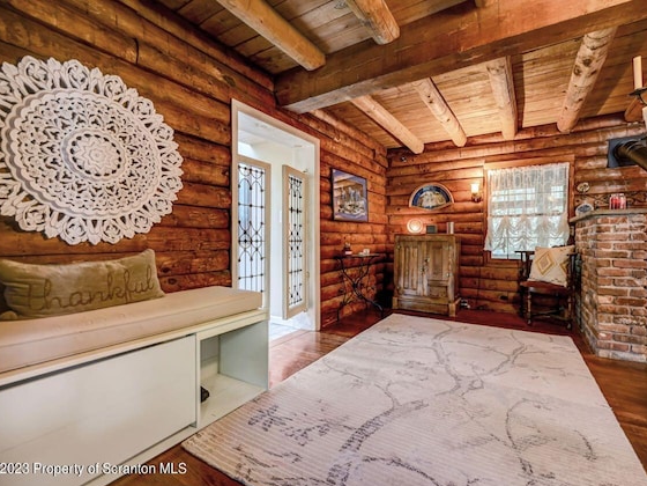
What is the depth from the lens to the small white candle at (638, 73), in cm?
136.2
